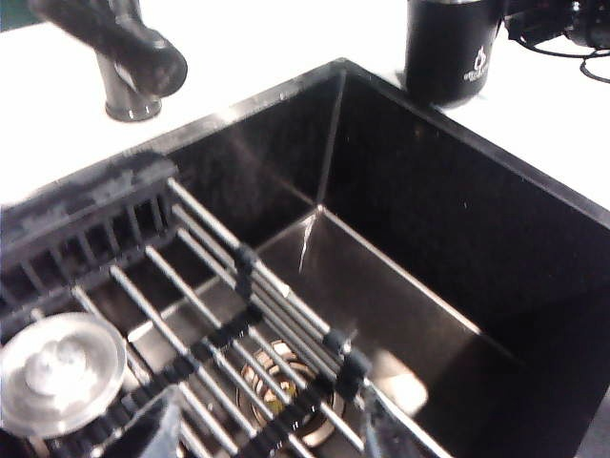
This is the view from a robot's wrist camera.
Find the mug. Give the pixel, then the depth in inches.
(450, 49), 16.0 inches

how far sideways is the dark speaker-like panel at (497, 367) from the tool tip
I can't answer that: there isn't a dark speaker-like panel in the photo.

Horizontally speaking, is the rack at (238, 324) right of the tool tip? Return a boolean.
False

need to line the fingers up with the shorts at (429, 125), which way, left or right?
This photo doesn't show any shorts.

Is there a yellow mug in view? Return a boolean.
False

